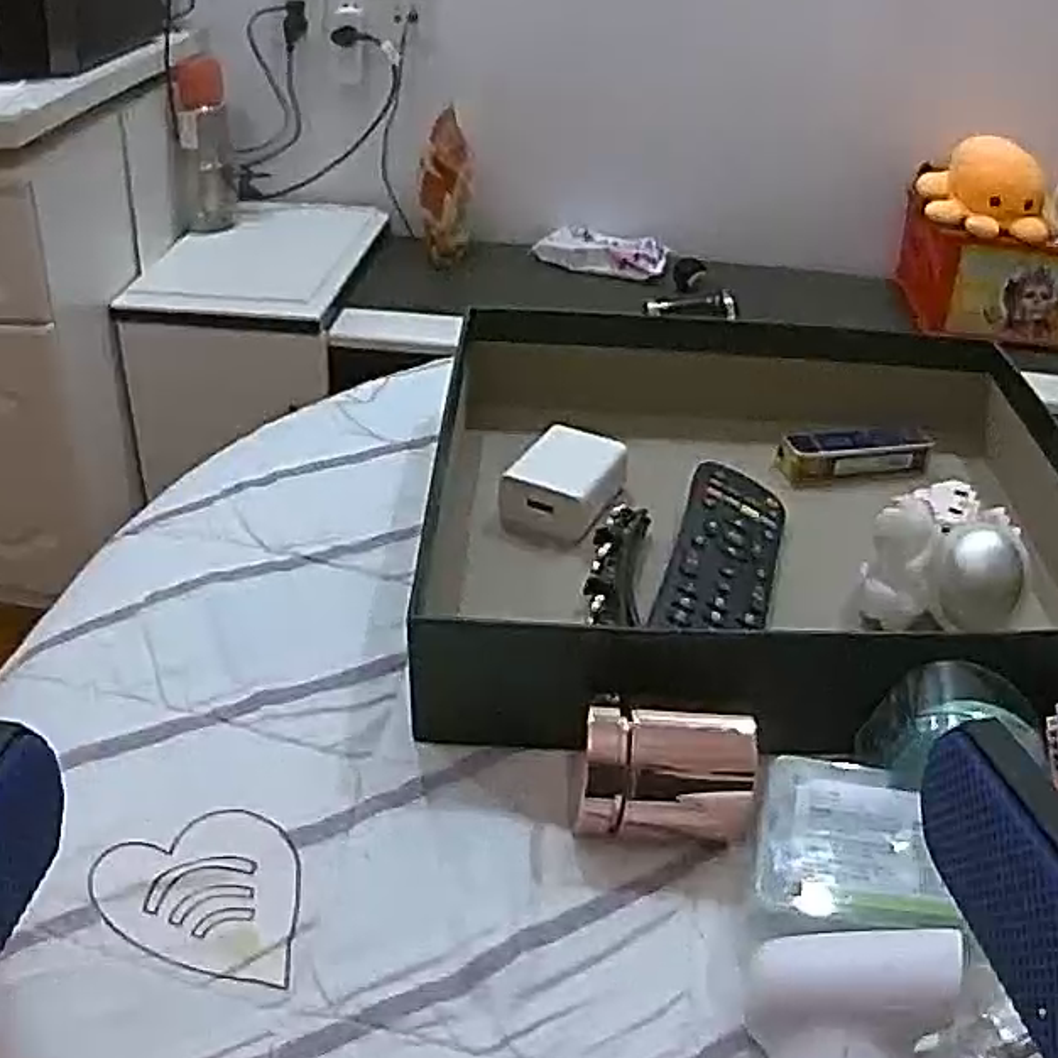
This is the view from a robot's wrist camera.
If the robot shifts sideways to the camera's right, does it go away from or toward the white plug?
toward
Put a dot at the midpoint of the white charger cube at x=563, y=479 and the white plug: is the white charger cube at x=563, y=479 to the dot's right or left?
left
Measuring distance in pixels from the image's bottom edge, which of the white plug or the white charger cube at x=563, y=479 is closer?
the white plug
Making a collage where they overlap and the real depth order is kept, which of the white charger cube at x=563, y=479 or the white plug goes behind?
the white charger cube
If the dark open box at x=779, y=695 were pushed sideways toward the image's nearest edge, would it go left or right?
right
